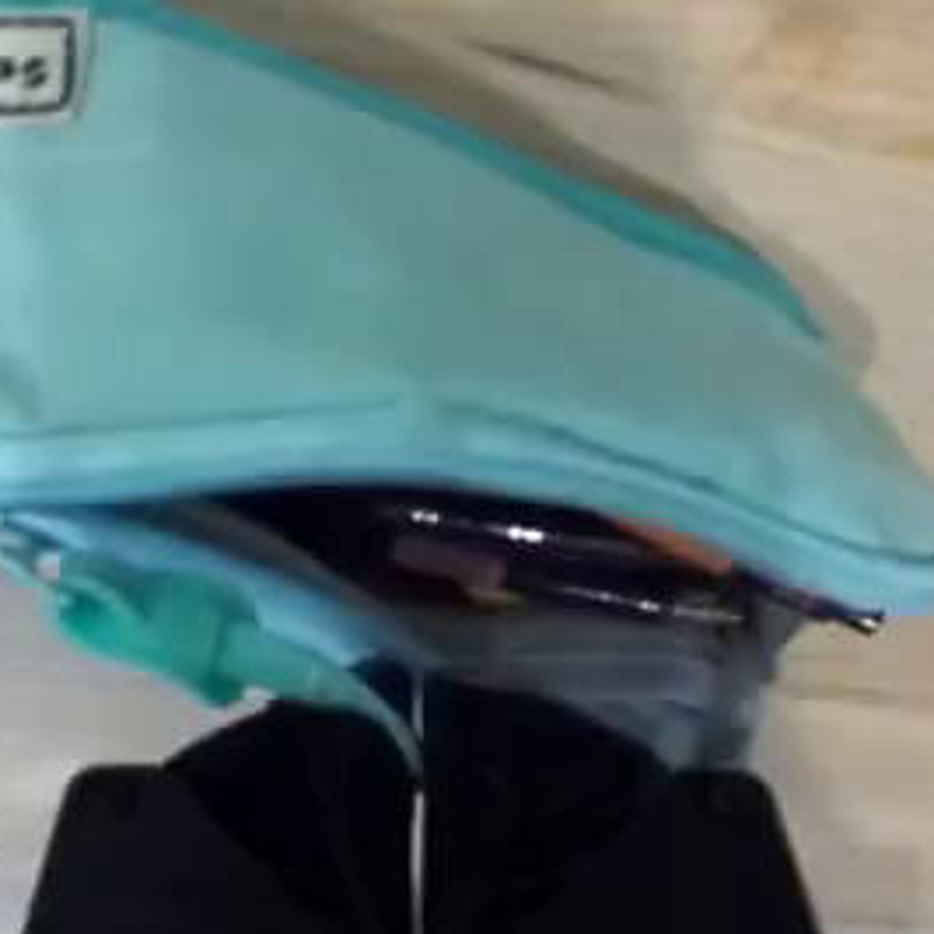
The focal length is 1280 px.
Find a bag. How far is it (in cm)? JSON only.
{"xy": [180, 281], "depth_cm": 16.9}
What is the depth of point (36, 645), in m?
0.300
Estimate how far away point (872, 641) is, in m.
0.332
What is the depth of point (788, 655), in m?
0.333
